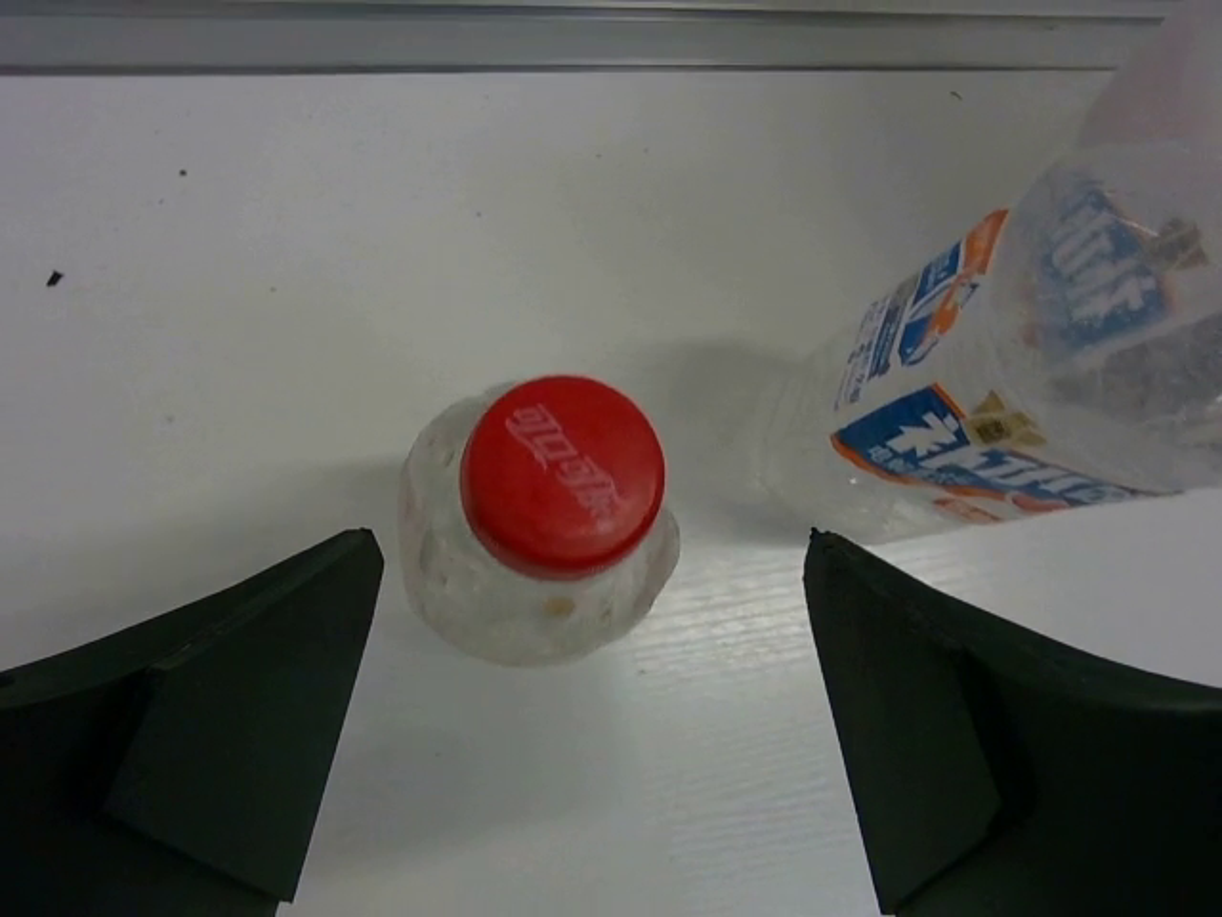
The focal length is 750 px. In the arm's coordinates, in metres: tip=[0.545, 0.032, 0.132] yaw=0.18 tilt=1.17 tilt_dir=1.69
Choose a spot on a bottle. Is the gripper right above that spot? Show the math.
Bottle: at (537, 526)
Spot straight below the gripper: (584, 552)
Gap right in the image ≈ -0.011 m
Gap up in the image ≈ -0.004 m
Image right, in the arm's axes = (cos(yaw), sin(yaw)) = (cos(0.18), sin(0.18)) = (0.984, 0.179)
Image up, in the arm's axes = (-sin(yaw), cos(yaw)) = (-0.179, 0.984)
Move = gap right × image right + gap up × image up = -0.011 × (0.984, 0.179) + (-0.004) × (-0.179, 0.984) = (-0.010, -0.006) m
Goal = tip + move = (0.545, 0.032) + (-0.010, -0.006) = (0.535, 0.026) m
Distance to move = √((-0.010)² + (-0.006)²) = 0.012 m
Lined up (within 0.02 m)? 0.012 < 0.02, so yes
